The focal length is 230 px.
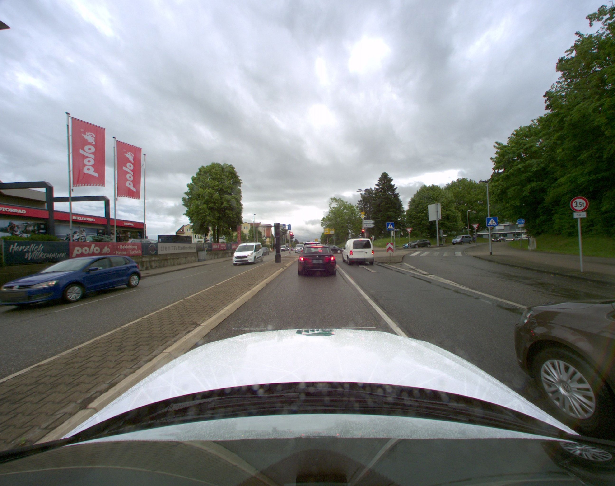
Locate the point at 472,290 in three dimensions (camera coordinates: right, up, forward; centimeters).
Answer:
(489, -148, 703)

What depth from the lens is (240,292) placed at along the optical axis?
689 centimetres

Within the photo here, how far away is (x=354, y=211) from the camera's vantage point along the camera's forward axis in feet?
203

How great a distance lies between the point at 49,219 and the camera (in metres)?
25.4

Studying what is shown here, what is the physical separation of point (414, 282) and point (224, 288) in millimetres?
6723

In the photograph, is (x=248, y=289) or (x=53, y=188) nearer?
(x=248, y=289)

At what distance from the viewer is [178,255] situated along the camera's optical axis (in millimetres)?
21730

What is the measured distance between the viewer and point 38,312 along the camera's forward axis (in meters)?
6.11

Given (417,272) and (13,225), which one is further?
(13,225)

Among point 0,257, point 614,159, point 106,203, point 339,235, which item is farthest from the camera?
point 339,235

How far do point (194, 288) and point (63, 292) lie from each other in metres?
3.81

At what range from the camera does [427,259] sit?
59.0 feet

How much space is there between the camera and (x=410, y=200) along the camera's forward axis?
197 ft

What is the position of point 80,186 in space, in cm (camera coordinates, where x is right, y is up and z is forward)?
(-1311, 308, 1305)

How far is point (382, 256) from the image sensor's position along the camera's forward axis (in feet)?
78.1

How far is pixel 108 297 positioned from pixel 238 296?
5.17 m

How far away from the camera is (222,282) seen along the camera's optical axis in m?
9.85

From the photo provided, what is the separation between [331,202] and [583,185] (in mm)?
47382

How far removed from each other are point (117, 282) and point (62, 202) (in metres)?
37.3

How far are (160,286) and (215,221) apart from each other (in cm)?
3335

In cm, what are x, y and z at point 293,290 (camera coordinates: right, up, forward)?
(-60, -158, 761)

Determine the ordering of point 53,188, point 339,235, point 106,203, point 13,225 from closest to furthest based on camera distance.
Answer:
point 13,225 < point 53,188 < point 106,203 < point 339,235

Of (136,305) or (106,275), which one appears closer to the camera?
(136,305)
